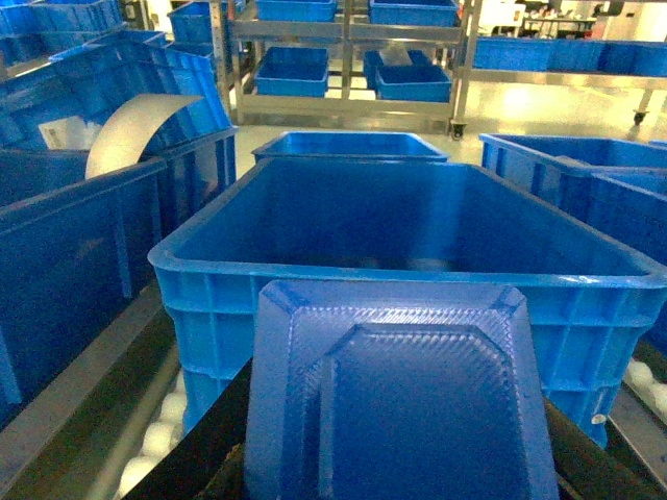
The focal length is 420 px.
The distance from the camera to the curved grey sheet at (137, 129) is 55 centimetres.
Between the point at (69, 115) and the point at (547, 301), the one that comes first in depth is the point at (547, 301).
The z-distance from the camera to the point at (292, 370) is 6 centimetres.
When the point at (365, 399) and the point at (558, 229) are compared by distance to the camera, the closer is the point at (365, 399).
The distance from the camera to the point at (110, 327) is 43 centimetres.
The camera sees the point at (499, 189) at a depth of 50 centimetres.
The segment joining the curved grey sheet at (137, 129) and the point at (292, 370) has a length of 59 centimetres.
